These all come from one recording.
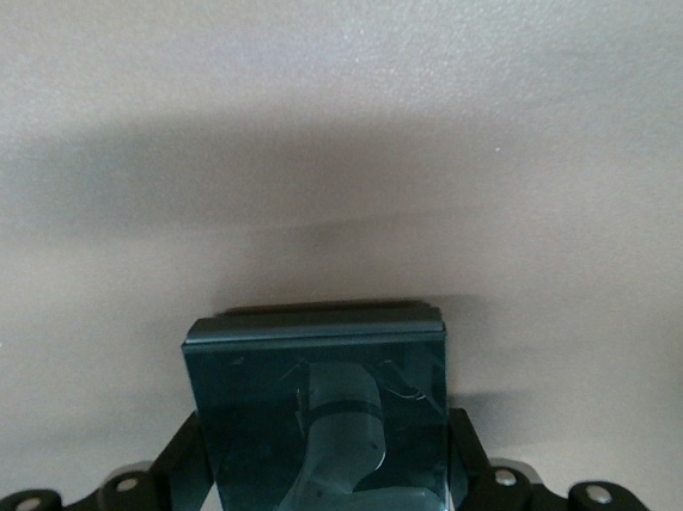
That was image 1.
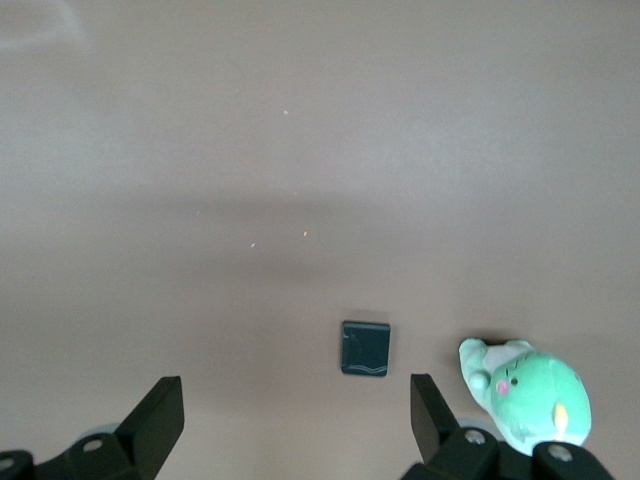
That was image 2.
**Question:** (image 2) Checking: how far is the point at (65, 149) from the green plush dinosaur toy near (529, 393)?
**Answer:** Approx. 726 mm.

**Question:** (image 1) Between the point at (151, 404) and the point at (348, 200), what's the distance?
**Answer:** Approx. 94 mm.

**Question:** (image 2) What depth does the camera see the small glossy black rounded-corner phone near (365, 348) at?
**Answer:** Approx. 594 mm.

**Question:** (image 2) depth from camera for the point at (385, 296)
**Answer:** Approx. 589 mm.

